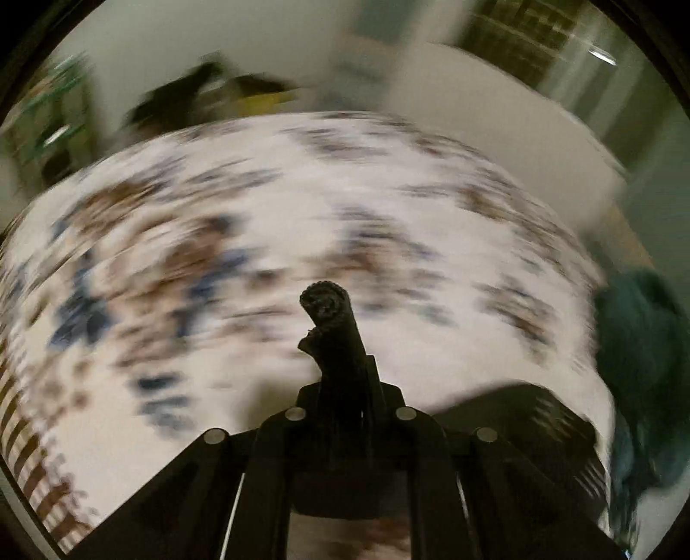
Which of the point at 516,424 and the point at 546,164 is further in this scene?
the point at 546,164

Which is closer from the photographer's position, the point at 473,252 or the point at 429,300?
the point at 429,300

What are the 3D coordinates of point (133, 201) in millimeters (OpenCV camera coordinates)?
(-360, -147, 311)

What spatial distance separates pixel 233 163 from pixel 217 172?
0.044m

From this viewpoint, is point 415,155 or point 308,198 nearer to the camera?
point 308,198

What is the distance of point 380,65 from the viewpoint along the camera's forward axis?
126.8 centimetres

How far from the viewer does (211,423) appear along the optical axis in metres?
0.211

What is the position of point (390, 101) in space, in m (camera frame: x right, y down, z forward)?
(0.290, -1.332, 1.509)

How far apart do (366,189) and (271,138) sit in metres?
0.273

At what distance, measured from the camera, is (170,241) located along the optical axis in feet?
0.986

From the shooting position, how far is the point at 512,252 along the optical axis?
0.645 metres

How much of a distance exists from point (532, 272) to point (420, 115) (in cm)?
136.8

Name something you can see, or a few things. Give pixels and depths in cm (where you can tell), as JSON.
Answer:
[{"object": "sleeve", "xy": [334, 327]}, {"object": "floral bedspread", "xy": [268, 206], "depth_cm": 40.1}, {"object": "green cloth", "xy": [638, 344]}]

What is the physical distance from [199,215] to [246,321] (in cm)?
19.4

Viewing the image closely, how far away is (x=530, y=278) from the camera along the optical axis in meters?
0.611

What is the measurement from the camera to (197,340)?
9.90 inches

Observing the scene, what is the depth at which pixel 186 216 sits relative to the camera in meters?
0.332

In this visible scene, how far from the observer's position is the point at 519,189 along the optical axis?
110.3 centimetres
